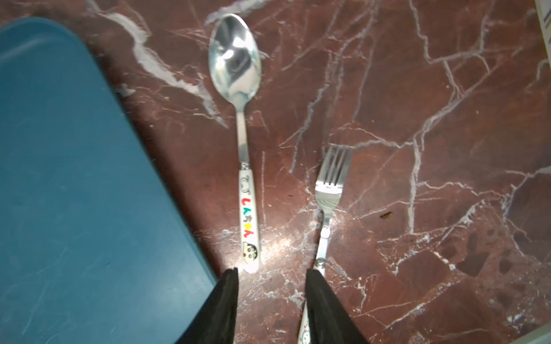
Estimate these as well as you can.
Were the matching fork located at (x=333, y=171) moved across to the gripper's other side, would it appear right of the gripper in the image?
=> no
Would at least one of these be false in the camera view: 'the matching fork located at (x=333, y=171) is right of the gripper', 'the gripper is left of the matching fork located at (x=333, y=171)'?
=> no
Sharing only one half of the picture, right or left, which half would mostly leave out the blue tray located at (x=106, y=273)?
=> right
